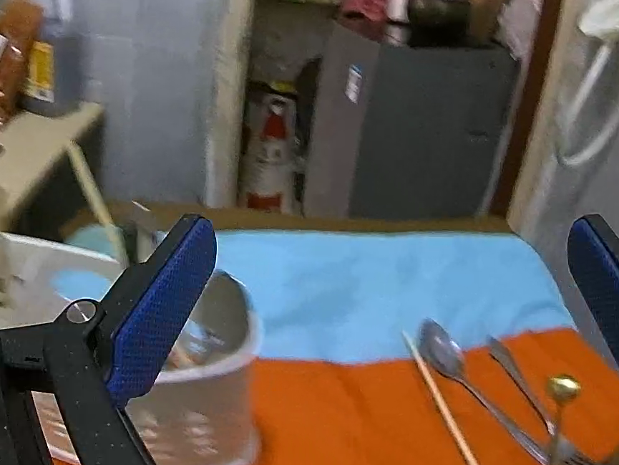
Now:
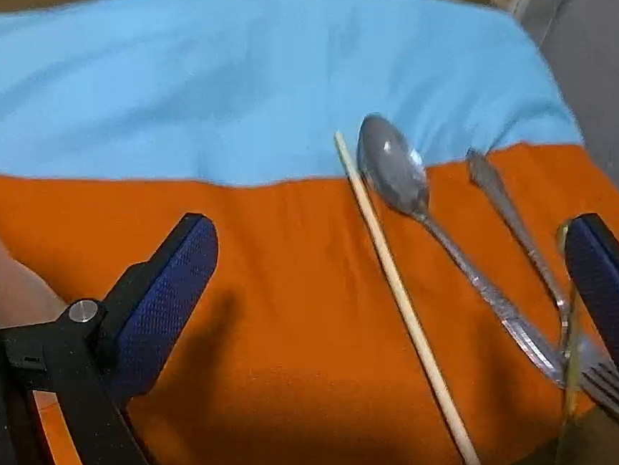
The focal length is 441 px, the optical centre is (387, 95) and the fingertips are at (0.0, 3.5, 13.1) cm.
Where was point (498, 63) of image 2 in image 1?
[511, 275]
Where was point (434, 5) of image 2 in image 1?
[468, 238]
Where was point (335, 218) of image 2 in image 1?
[406, 381]
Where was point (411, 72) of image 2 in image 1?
[451, 287]
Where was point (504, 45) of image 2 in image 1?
[517, 261]
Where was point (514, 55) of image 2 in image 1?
[524, 268]
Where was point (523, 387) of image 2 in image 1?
out of view
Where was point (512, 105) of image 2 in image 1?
[520, 306]
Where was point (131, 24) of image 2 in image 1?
[256, 258]
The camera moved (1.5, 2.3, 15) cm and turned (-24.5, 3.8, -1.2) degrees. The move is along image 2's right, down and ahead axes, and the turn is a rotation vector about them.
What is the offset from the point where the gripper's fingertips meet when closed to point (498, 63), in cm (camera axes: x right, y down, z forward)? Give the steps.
In image 1: (511, 275)
Lens distortion: too large to triangulate
Estimated depth ≈ 32.0 cm
Right of the camera ≈ 8.2 cm
Down from the camera ≈ -2.4 cm
Offset = (right, down, depth) − fingertips = (8.2, -2.4, 32.0) − (0.0, 3.5, 13.1) = (8.2, -5.9, 18.9) cm
If I closed now, would that point be between the fingertips? no
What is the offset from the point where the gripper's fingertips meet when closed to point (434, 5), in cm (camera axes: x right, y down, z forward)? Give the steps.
In image 1: (468, 238)
Lens distortion: too large to triangulate
Estimated depth ≈ 34.4 cm
Right of the camera = (x − centre x) × depth ÷ focal length = (434 − 387) × 34.4 ÷ 441 = 3.7 cm
Down from the camera = (y − centre y) × depth ÷ focal length = (5 − 95) × 34.4 ÷ 441 = -7.0 cm
Offset = (right, down, depth) − fingertips = (3.7, -7.0, 34.4) − (0.0, 3.5, 13.1) = (3.7, -10.5, 21.3) cm
If I closed now, would that point be between the fingertips? no
